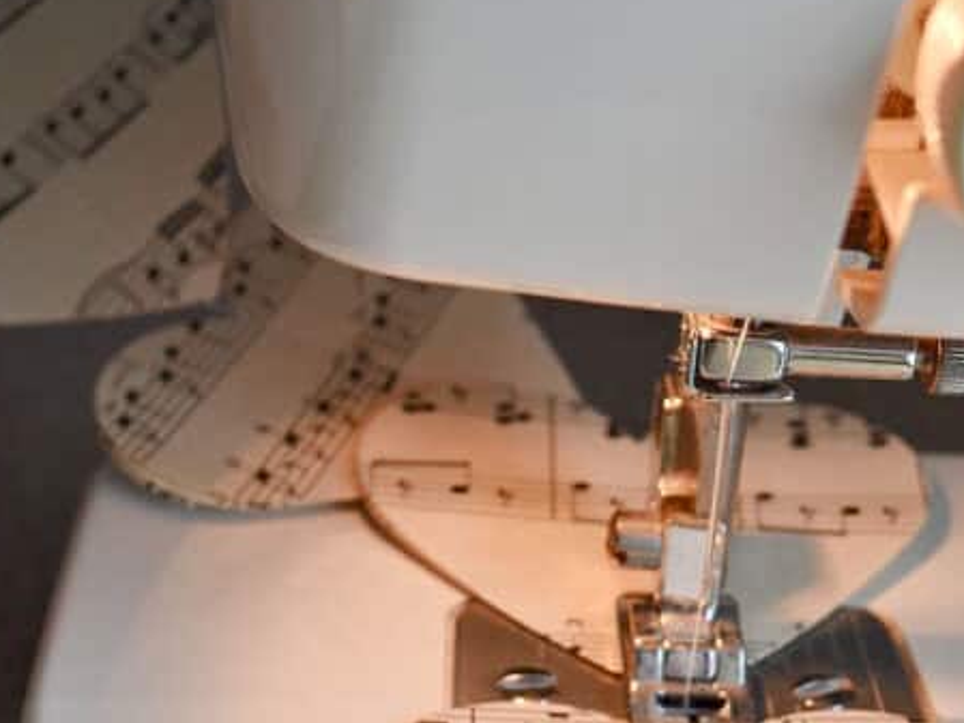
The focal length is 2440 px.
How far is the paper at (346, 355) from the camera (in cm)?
32.0
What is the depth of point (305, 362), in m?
0.318
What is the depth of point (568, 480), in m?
0.292
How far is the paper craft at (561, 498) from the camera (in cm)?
29.4
